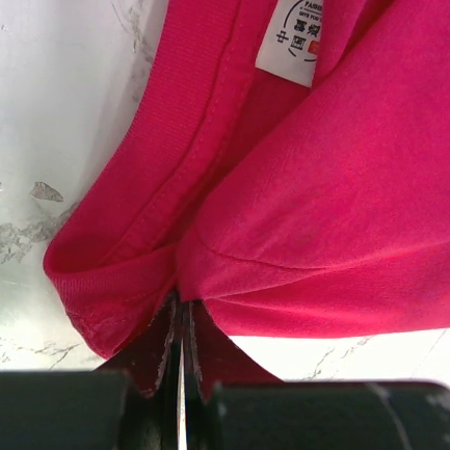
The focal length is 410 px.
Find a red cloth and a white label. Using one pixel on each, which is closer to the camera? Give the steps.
Red cloth: pixel (343, 207), depth ≈ 13.1 cm
White label: pixel (290, 46), depth ≈ 10.4 cm
Compare the depths: 10.4 < 13.1
Closer: white label
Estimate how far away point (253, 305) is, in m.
0.153
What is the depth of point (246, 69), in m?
0.108
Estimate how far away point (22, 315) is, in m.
0.143
